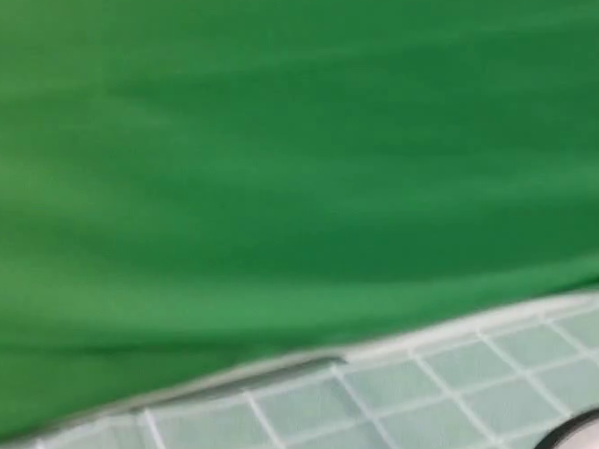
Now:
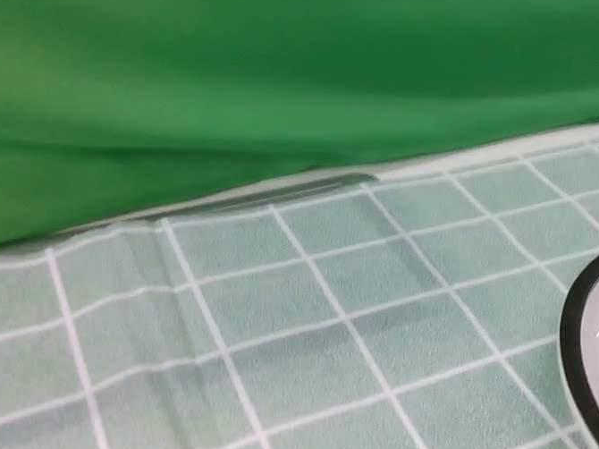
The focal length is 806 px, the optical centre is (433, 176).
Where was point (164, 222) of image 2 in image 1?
[147, 415]
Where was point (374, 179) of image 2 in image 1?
[343, 361]
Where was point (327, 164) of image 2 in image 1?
[300, 348]
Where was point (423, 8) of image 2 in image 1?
[385, 206]
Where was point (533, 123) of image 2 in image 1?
[490, 300]
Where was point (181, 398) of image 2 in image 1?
out of view
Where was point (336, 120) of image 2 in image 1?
[308, 308]
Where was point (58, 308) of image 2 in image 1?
out of view
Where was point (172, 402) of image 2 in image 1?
out of view
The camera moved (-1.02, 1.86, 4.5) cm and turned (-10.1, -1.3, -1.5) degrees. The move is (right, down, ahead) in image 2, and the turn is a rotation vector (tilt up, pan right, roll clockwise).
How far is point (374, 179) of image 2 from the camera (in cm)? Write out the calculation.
Same point in image 1: (343, 361)
Lens distortion: small
Corrected for the turn = (343, 361) rotated by (10.1, 1.3, 1.5) degrees = (361, 213)
Parallax in y = 213 - 179 = 34 px
Pixels from centre = 213 - 176 = 37 px
Depth = (focal length * move down - pixels from centre * move ahead) / parallax = (806 * 1.86 - 37 * 4.5) / 34 = (1499.16 - 166.5) / 34 = 1332.66 / 34 = 39.2 cm
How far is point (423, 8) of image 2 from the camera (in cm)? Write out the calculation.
Same point in image 1: (385, 206)
Lens distortion: small
Corrected for the turn = (385, 206) rotated by (10.1, 1.3, 1.5) degrees = (404, 62)
Parallax in y = 62 - 8 = 54 px
Pixels from centre = 62 - 176 = -114 px
Depth = (focal length * move down - pixels from centre * move ahead) / parallax = (806 * 1.86 - (-114) * 4.5) / 54 = (1499.16 - (-513)) / 54 = 2012.16 / 54 = 37.3 cm
